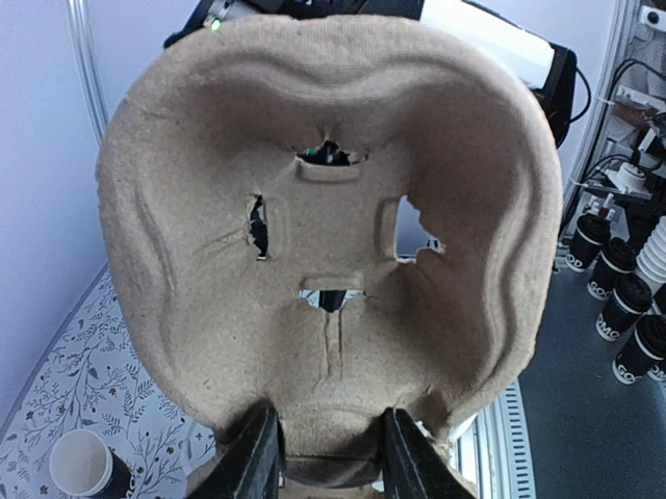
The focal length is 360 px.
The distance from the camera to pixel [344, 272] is one hundred ten millimetres.
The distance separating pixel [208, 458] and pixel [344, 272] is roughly four hundred forty-seven millimetres.
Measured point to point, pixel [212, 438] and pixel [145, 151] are four hundred eighty-eight millimetres apart.
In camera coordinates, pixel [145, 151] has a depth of sixty-six millimetres.
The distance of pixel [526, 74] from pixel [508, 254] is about three hundred three millimetres.
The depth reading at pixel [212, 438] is four hundred thirty-four millimetres.
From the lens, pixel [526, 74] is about two hundred eighty millimetres away.
